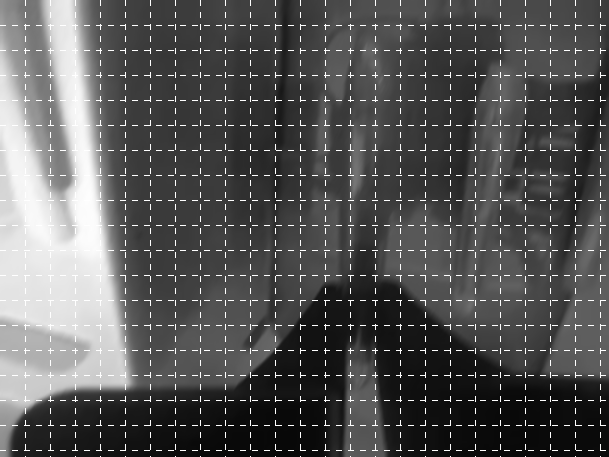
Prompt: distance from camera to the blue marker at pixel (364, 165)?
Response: 3.9 inches

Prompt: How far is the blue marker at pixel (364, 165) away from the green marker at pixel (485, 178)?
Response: 2.5 inches

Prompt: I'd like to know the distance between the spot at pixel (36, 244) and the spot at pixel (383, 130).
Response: 8.0 inches

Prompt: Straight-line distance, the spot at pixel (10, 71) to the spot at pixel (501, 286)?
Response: 8.8 inches

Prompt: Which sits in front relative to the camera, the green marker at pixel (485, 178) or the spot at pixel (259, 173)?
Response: the green marker at pixel (485, 178)

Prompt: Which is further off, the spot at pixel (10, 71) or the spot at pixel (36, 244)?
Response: the spot at pixel (36, 244)

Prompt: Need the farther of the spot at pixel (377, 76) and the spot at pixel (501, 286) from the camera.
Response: the spot at pixel (501, 286)

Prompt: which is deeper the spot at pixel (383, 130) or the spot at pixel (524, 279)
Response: the spot at pixel (524, 279)

